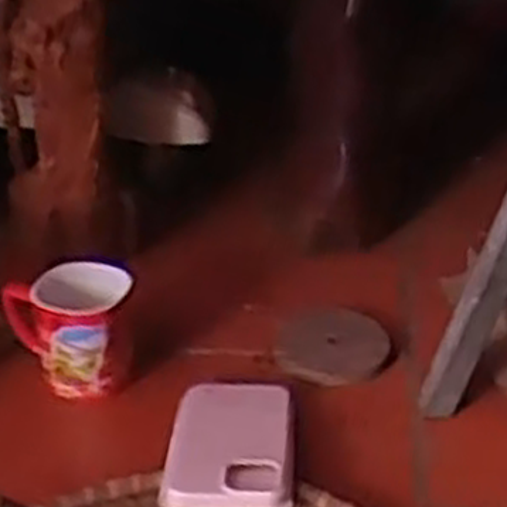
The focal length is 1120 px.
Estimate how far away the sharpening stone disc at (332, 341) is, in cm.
97.3
